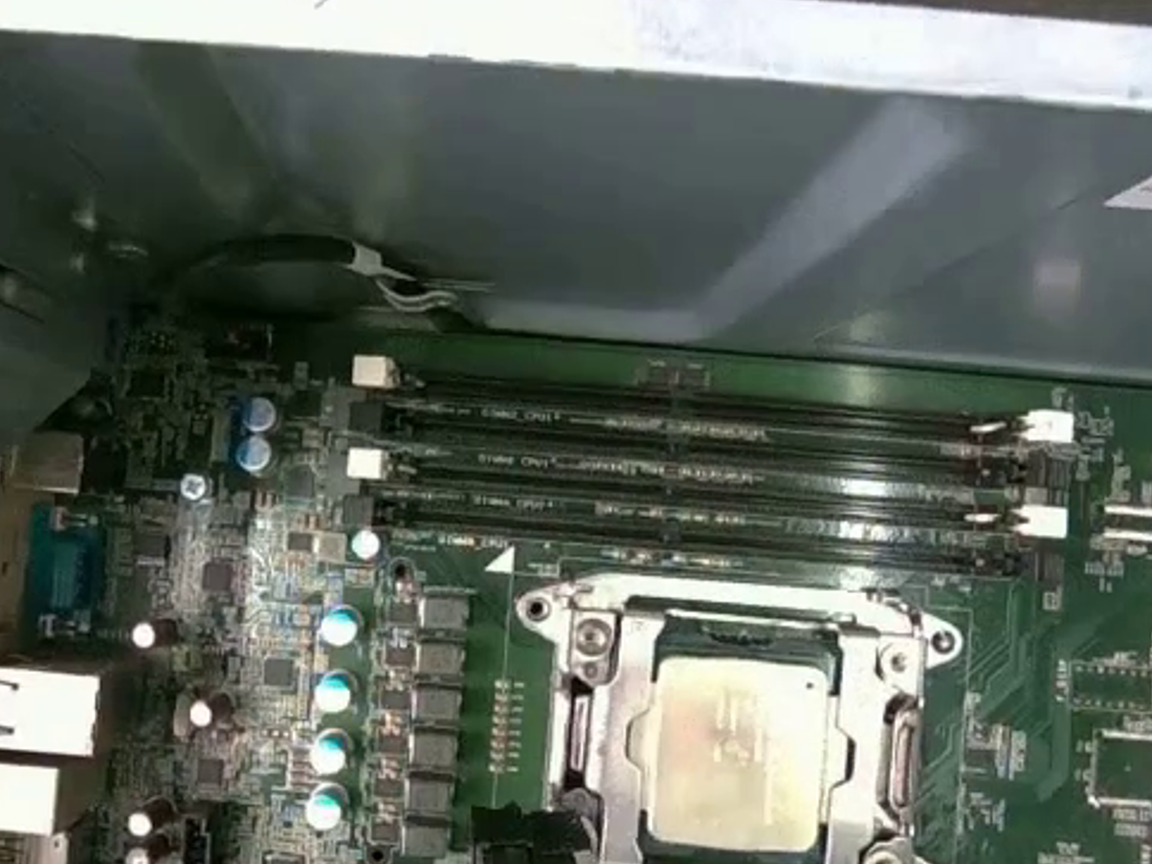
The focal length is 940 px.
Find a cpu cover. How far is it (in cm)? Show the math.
Location: (596, 710)
Endpoints: (553, 735), (918, 763)
Apparent size = sqrt((918 - 553)^2 + (763 - 735)^2) = 366 px
Actual size: about 8.5 cm
Depth = focal length * actual size / apparent size = 940 * 8.5 / 366 = 21.8 cm
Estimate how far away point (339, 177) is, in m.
0.134
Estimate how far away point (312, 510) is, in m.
0.219
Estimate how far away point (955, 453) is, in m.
0.217
